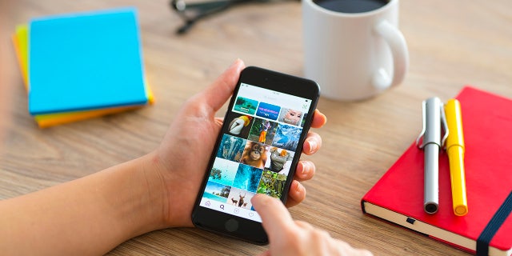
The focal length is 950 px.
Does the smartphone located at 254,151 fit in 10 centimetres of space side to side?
Yes.
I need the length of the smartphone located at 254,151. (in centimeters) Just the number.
14.2
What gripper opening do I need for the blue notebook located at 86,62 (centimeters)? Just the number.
11.4
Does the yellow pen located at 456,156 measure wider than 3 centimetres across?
No.
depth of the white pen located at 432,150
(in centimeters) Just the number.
80.0
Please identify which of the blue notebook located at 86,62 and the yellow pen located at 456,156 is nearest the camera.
yellow pen
